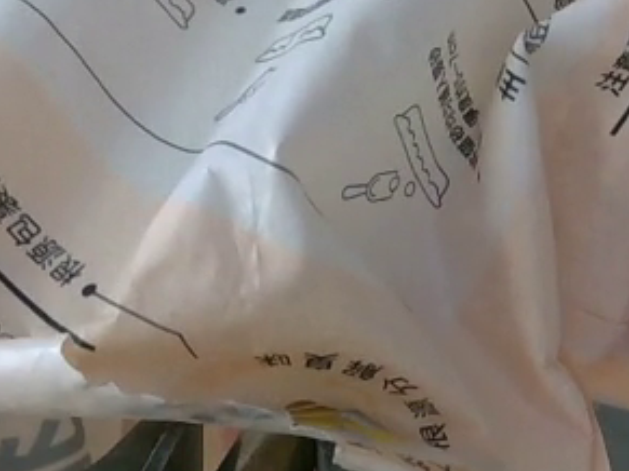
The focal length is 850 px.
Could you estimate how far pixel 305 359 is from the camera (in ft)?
0.364

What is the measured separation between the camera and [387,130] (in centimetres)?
13.1

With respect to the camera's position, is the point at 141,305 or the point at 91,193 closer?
the point at 141,305

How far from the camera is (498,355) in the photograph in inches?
5.21

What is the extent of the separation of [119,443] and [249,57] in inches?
2.90

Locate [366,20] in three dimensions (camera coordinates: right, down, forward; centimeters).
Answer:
(0.8, -3.3, 13.6)

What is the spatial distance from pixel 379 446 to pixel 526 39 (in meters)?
0.075

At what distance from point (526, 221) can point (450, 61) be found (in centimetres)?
2.8

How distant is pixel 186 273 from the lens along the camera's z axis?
0.359 ft

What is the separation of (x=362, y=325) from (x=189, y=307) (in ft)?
0.074

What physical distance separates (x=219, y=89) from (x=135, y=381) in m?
0.061

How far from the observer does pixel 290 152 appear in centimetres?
12.1

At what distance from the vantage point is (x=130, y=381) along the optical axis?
0.106m

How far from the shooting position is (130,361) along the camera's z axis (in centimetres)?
10.6

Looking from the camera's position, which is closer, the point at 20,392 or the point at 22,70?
the point at 20,392

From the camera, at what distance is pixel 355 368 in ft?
0.369

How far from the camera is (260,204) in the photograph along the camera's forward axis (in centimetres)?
11.3

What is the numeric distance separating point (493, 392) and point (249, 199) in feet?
0.160

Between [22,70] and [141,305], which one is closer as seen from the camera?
[141,305]

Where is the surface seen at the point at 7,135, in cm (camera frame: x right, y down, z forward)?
(-5.1, -1.6, 13.9)

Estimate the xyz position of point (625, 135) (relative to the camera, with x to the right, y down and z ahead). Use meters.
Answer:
(0.053, -0.017, 0.149)
